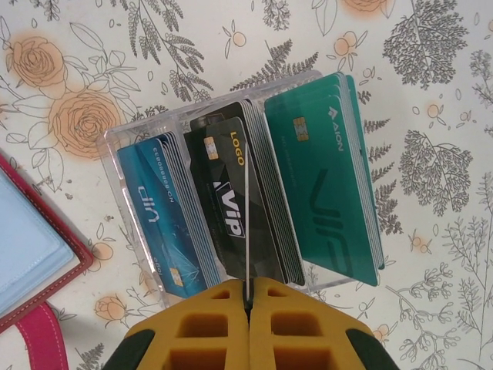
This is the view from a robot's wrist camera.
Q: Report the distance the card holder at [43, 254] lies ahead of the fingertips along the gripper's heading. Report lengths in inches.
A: Still 2.7 inches.
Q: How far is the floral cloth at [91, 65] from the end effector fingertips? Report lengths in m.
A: The gap is 0.158 meters.
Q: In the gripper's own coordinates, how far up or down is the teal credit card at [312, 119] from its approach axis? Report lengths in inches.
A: You'd move 1.5 inches up.
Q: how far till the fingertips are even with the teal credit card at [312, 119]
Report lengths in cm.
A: 6.3 centimeters or so.
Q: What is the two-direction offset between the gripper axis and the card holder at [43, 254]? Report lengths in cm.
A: Move 11.9 centimeters to the left and 4.2 centimeters down.
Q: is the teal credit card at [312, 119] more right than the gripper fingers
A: yes
